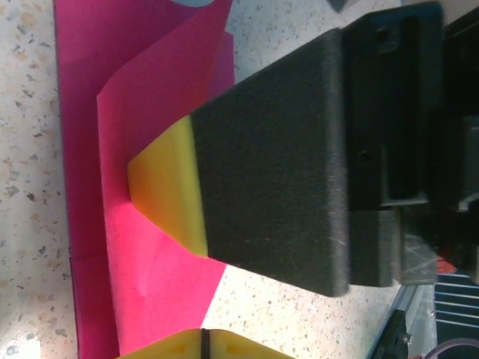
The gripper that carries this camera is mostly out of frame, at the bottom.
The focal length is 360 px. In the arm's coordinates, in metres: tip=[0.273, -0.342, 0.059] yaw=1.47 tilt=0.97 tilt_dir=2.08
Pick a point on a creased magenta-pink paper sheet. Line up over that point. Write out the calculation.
Creased magenta-pink paper sheet: at (155, 56)
Spot straight below the gripper: (103, 316)
Gap right in the picture ≈ 0.016 m
Gap up in the picture ≈ 0.096 m
Picture right, in the arm's axes = (cos(yaw), sin(yaw)) = (cos(1.47), sin(1.47)) = (0.101, 0.995)
Picture up, in the arm's axes = (-sin(yaw), cos(yaw)) = (-0.995, 0.101)
Move = gap right × picture right + gap up × picture up = 0.016 × (0.101, 0.995) + 0.096 × (-0.995, 0.101) = (-0.094, 0.026) m
Goal = tip + move = (0.273, -0.342) + (-0.094, 0.026) = (0.179, -0.316) m
Distance to move = √((-0.094)² + 0.026²) = 0.098 m
Lined up before moving (within 0.02 m)? 0.098 ≥ 0.02, so no
